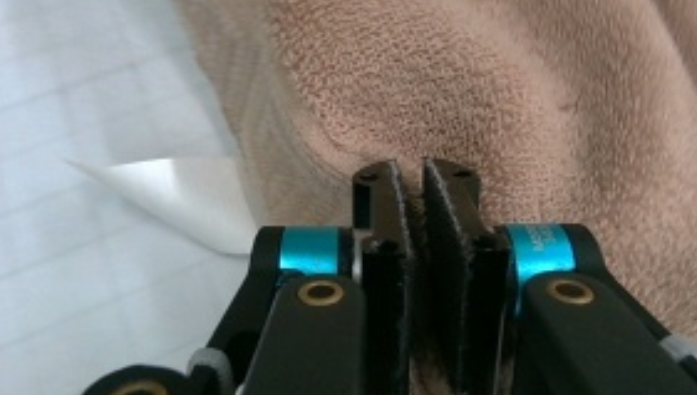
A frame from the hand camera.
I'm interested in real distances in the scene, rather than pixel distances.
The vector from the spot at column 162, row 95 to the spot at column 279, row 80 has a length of 6.0 cm.
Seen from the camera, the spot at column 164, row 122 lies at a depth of 17.1 cm.
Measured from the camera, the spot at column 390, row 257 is 7.8 cm away.
